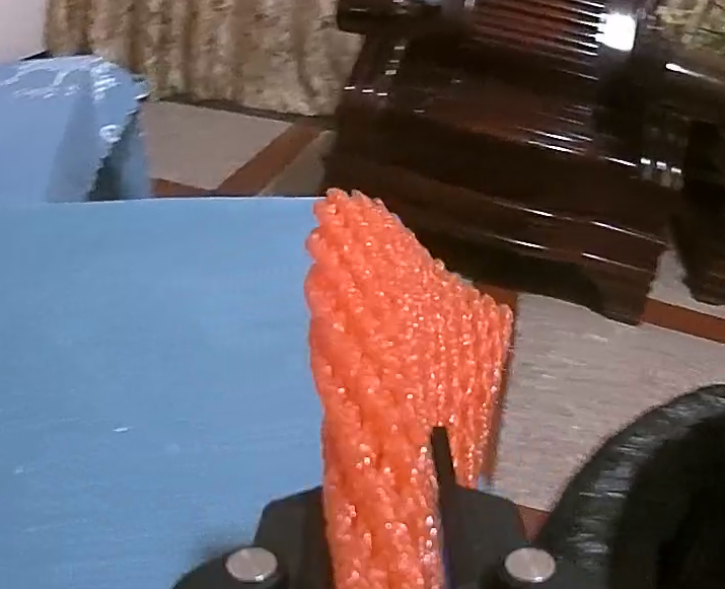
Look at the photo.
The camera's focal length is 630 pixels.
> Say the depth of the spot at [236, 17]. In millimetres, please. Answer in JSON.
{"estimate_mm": 2088}
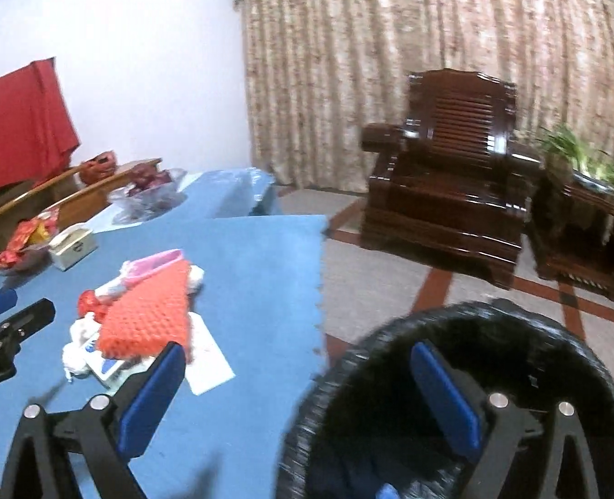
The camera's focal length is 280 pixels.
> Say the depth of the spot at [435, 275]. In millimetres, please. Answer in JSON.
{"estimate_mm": 1189}
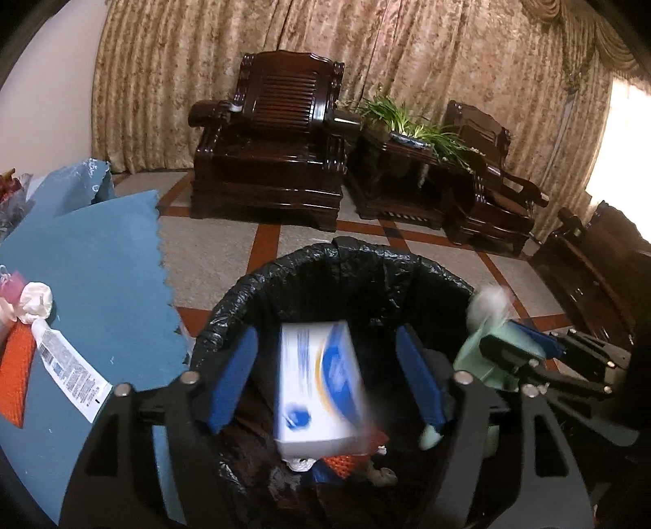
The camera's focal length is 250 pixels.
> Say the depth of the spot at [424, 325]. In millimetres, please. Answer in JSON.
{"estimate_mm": 322}
